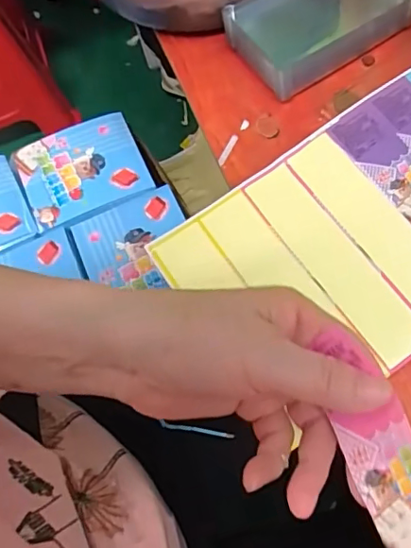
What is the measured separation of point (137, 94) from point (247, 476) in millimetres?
1233

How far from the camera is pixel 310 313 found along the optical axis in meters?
0.245

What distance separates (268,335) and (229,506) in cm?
31.1

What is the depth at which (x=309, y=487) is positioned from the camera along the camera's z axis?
23.8 cm

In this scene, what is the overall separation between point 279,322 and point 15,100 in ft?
3.574

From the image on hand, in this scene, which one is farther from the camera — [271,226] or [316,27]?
[316,27]

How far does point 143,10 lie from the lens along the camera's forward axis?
0.453m

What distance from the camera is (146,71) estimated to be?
51.88 inches

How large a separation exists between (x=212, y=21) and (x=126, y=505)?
0.376m

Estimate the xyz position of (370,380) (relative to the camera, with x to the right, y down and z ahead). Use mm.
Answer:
(74, 47, 227)

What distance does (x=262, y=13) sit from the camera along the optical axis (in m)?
0.437

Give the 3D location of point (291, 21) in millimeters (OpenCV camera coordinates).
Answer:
(77, -221, 459)

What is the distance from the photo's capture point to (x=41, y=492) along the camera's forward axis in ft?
0.990

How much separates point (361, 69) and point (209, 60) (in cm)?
13.0

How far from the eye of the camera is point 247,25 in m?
0.440

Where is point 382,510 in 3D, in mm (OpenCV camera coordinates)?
(76, 102, 219)

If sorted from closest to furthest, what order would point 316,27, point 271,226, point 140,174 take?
point 271,226, point 316,27, point 140,174

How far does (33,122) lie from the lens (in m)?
1.190

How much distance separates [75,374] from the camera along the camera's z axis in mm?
261

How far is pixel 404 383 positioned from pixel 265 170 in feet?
0.606

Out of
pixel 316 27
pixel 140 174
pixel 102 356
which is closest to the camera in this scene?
pixel 102 356

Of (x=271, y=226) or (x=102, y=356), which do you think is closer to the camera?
(x=102, y=356)
